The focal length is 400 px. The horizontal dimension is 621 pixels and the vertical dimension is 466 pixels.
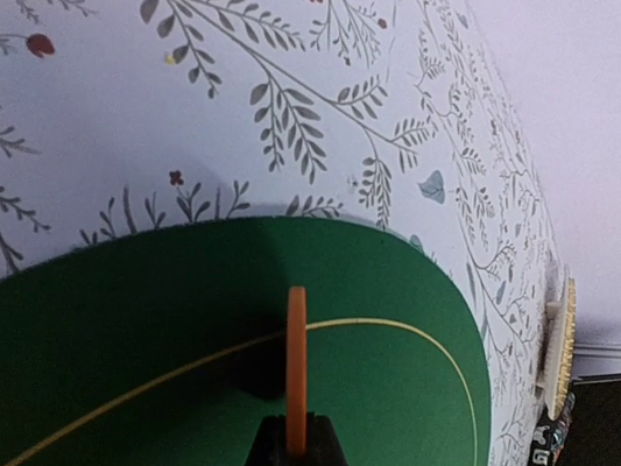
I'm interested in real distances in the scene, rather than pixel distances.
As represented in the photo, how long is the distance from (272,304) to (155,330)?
0.038 metres

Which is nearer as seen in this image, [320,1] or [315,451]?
[315,451]

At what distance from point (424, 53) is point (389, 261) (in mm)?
127

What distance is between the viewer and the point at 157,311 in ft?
0.290

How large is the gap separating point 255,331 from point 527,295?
367mm

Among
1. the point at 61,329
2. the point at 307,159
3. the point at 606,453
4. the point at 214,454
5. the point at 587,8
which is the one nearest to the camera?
the point at 61,329

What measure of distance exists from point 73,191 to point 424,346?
16.9cm

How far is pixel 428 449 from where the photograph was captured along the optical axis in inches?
7.66

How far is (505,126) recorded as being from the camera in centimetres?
33.0

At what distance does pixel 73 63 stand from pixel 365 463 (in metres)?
0.175

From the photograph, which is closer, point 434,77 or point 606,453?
point 434,77

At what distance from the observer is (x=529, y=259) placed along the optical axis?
0.383m

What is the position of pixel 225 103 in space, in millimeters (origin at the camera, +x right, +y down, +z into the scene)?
(-24, -37, 107)

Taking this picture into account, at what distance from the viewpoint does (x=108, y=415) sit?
77mm

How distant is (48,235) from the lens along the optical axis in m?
0.071

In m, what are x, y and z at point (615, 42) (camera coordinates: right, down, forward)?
(0.275, -0.168, 0.254)

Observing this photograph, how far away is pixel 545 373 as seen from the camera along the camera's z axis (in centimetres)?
44.2

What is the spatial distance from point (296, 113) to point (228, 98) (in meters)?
0.028

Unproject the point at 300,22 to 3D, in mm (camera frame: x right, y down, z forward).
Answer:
(-3, -76, 131)

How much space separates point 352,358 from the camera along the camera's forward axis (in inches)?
5.64

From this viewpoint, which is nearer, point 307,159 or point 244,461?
point 244,461

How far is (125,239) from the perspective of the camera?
83 mm

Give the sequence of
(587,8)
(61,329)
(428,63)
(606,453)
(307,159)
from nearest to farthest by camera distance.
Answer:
1. (61,329)
2. (307,159)
3. (428,63)
4. (587,8)
5. (606,453)
